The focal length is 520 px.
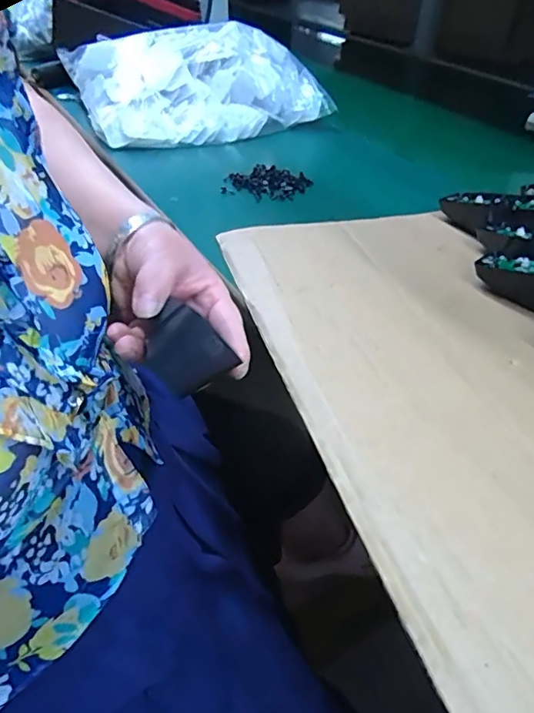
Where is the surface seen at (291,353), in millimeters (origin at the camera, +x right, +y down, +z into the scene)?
(18, -3, 385)

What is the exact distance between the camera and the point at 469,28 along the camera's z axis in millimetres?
1144

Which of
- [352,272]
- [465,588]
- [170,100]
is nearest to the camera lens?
[465,588]

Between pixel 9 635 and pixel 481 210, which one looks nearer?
pixel 9 635

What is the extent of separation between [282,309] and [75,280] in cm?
17.7

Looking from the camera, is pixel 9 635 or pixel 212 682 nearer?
pixel 9 635

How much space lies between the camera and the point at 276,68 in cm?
74.6

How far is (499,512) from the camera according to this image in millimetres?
288

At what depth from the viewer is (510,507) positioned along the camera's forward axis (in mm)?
291

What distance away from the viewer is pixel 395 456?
31.2 cm

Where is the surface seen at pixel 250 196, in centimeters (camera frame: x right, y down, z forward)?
(-1.9, -18.2, 59.8)

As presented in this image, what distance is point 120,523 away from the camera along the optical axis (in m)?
0.348

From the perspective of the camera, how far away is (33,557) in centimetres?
30.2

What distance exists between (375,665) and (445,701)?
83.8 centimetres

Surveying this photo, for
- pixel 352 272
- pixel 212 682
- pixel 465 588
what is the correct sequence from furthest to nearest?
pixel 352 272
pixel 212 682
pixel 465 588

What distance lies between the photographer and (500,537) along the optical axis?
0.277 meters

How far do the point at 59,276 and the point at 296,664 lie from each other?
1.279 feet

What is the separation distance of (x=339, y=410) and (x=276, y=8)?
1.739m

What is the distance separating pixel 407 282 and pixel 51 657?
382 mm

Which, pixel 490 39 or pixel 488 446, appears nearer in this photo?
pixel 488 446

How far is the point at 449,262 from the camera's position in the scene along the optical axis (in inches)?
19.20

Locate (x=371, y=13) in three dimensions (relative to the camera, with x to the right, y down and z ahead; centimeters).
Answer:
(26.0, -85.3, 130.3)

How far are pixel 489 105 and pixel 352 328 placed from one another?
949 mm
